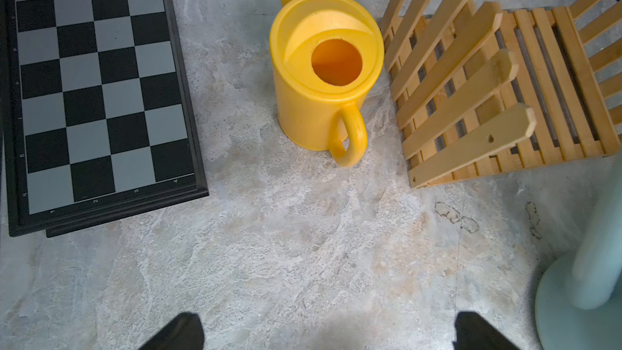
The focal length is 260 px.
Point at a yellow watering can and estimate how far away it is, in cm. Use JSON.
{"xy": [325, 37], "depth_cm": 21.4}
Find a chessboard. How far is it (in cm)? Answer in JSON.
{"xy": [103, 155], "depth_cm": 25.4}
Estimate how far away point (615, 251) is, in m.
0.224
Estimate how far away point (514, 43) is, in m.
0.371
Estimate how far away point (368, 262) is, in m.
0.298
